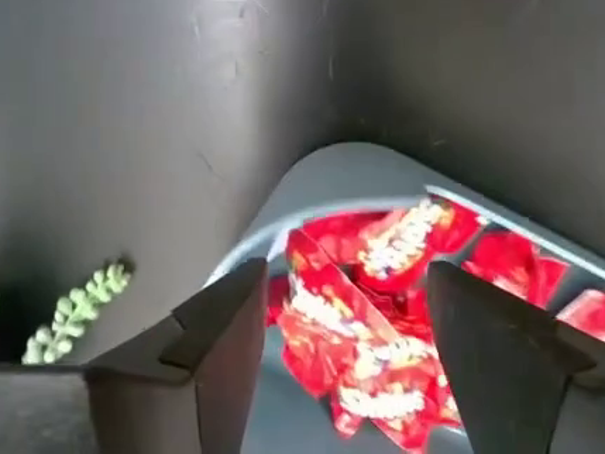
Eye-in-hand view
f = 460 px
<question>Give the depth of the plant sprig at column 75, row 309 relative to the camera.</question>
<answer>28.4 centimeters</answer>
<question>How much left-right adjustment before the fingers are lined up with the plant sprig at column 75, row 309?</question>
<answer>Left by 15.6 centimeters</answer>
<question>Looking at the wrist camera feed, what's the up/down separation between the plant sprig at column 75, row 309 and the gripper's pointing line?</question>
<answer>Down by 10.3 centimeters</answer>
